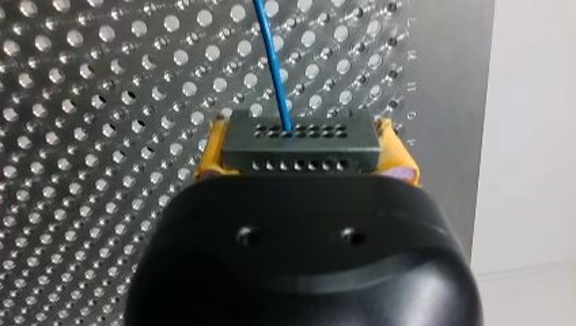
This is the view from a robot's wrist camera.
- the connector near (299,141) depth: 11 cm
- depth to the surface at (459,56): 26 cm
- the connector near (299,141) to the surface at (529,150) dist: 116 cm
